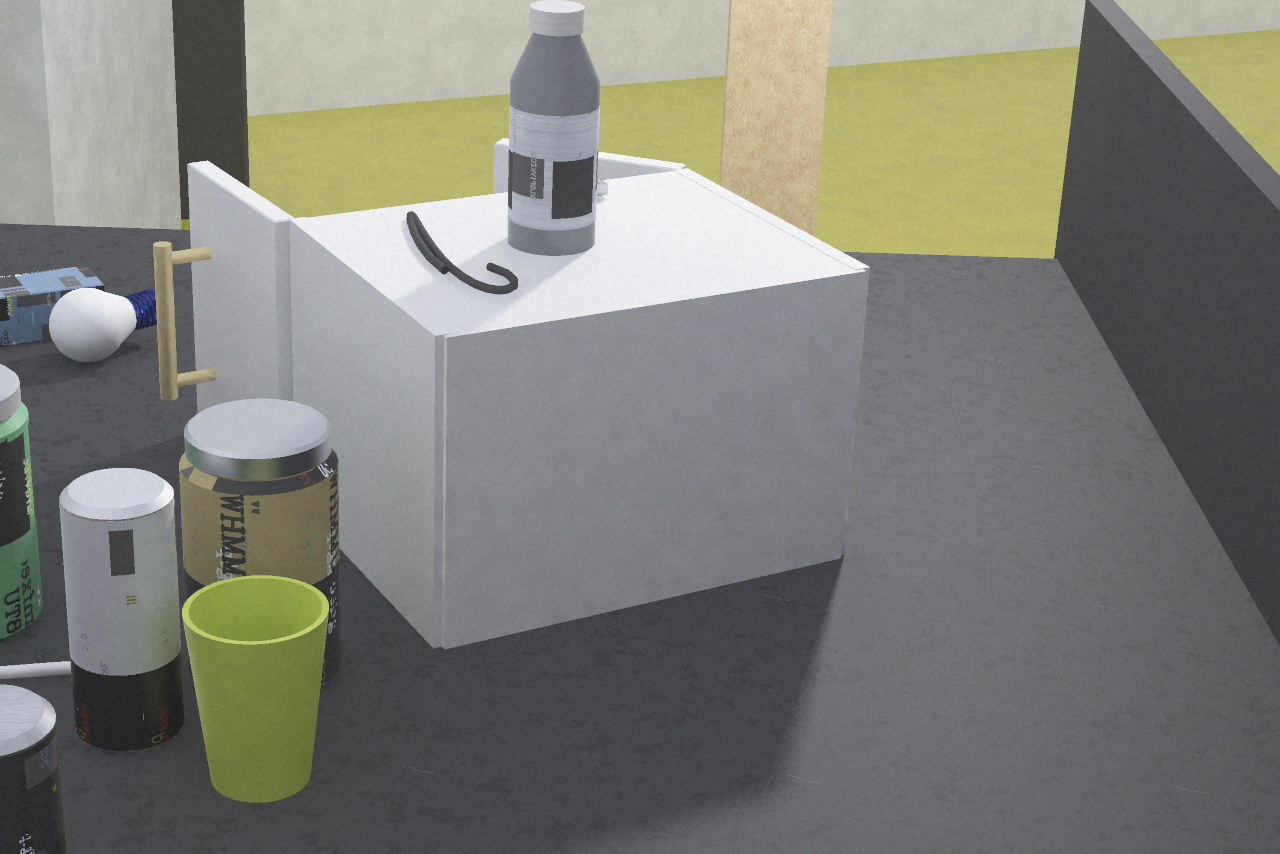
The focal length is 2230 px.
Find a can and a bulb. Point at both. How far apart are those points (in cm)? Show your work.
Can: at (123, 609), depth ≈ 105.3 cm
Bulb: at (98, 321), depth ≈ 151.8 cm
Gap across the image ≈ 20.1 cm
Depth gap = 151.8 - 105.3 = 46.5 cm
Distance = sqrt(gap across the image^2 + depth gap^2) = sqrt(20.1^2 + 46.5^2) = 50.7 cm
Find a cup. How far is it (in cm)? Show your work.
Pixel: (257, 681)
Edge pixels: (255, 576), (255, 802)
Apparent size = 802 - 576 = 226 px
Actual size ≈ 10.7 cm
Distance = focal length * actual size / apparent size = 2230 * 10.7 / 226 = 105.6 cm
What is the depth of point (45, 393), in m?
1.493
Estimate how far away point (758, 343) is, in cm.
122.7
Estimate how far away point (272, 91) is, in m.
4.490
